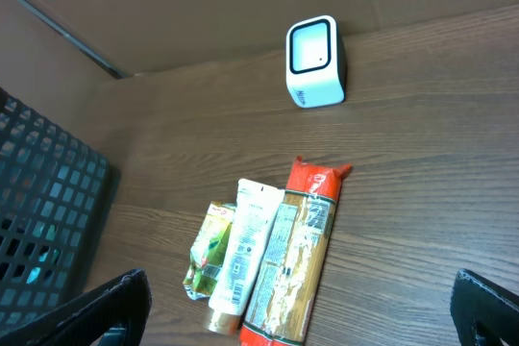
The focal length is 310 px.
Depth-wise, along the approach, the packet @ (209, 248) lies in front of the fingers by twenty-nine centimetres.
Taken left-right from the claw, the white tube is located six centimetres left.
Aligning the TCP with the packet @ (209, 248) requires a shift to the left.
